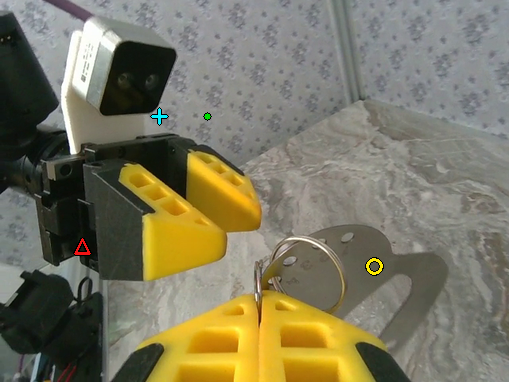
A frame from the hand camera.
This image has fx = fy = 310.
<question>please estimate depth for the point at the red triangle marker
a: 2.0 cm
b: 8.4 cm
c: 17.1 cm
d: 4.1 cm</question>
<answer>c</answer>
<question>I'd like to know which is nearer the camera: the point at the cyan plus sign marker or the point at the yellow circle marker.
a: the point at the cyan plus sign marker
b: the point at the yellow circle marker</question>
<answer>b</answer>
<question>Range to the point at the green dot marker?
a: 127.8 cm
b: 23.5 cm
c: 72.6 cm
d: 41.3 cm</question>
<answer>c</answer>
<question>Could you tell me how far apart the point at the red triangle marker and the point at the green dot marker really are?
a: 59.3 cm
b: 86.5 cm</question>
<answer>a</answer>
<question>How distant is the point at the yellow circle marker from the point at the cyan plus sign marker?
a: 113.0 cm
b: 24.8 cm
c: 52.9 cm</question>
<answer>c</answer>
